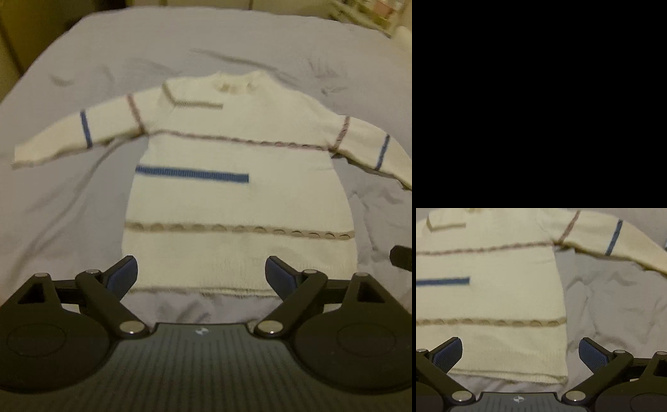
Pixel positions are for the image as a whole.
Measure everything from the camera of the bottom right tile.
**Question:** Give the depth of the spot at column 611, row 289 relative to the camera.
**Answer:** Around 44.5 cm

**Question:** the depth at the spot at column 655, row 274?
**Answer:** Around 46.3 cm

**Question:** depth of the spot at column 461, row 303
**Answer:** Around 40.5 cm

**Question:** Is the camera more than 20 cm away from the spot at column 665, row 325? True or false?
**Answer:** True

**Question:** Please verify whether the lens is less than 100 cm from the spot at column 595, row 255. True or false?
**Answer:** True

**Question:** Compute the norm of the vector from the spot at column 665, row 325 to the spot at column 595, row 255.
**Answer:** Around 26.3 cm

